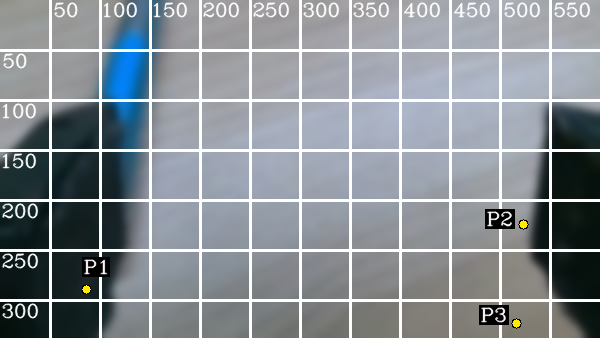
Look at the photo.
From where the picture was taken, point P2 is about 0.15 metres away.
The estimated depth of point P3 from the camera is 0.14 metres.
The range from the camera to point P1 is 0.08 metres.
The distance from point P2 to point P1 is 0.10 metres.
